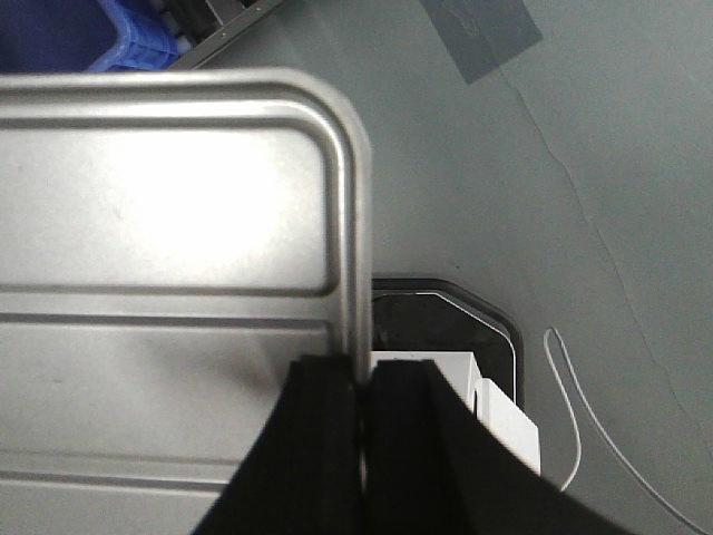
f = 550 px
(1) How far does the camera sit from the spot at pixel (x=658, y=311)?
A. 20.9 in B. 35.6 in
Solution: B.
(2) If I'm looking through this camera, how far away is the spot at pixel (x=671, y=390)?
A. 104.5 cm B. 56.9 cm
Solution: A.
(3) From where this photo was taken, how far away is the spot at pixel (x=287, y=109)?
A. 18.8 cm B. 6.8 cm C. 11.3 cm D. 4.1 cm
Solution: C.
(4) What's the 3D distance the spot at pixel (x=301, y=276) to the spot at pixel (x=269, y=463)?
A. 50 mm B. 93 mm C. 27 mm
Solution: A.
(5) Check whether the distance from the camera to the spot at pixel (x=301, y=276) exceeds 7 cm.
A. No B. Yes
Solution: B.
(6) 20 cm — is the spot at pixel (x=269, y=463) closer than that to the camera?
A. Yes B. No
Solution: A.
